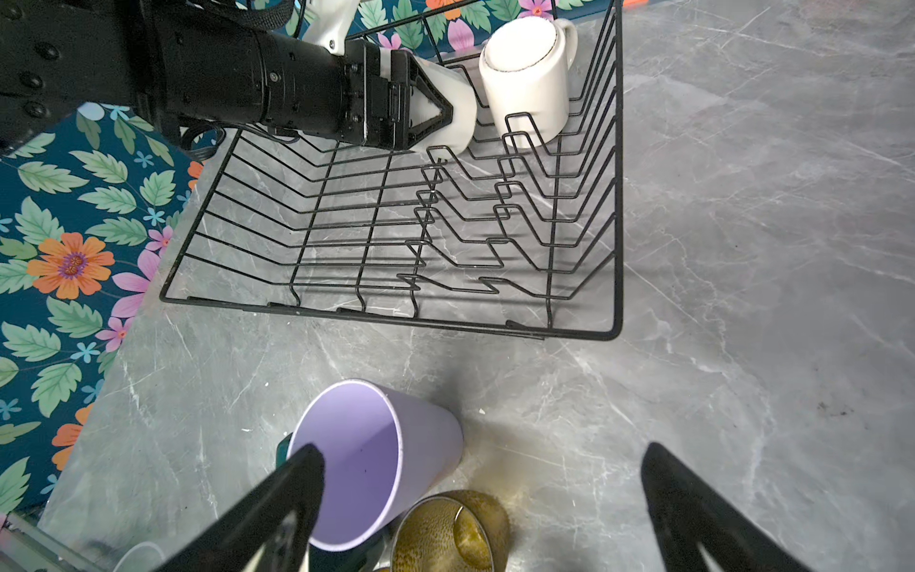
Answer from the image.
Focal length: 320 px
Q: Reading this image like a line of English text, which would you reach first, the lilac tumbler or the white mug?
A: The lilac tumbler.
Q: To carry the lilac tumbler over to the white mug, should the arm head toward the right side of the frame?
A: Yes.
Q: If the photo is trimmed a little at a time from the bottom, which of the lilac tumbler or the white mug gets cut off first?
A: The lilac tumbler.
